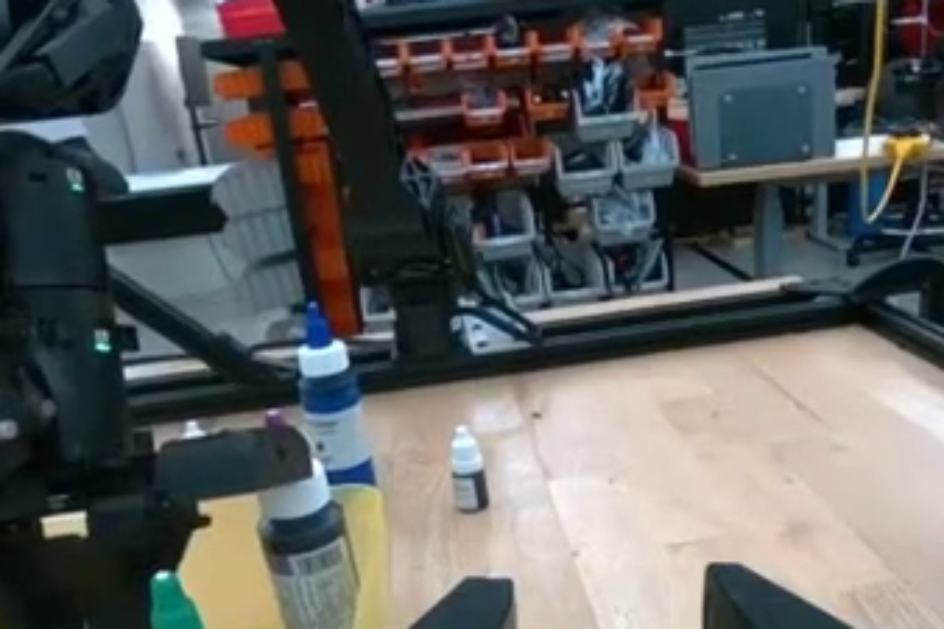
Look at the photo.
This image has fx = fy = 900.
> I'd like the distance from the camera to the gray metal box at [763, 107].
about 225.6 centimeters
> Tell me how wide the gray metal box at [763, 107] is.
about 36.3 centimeters
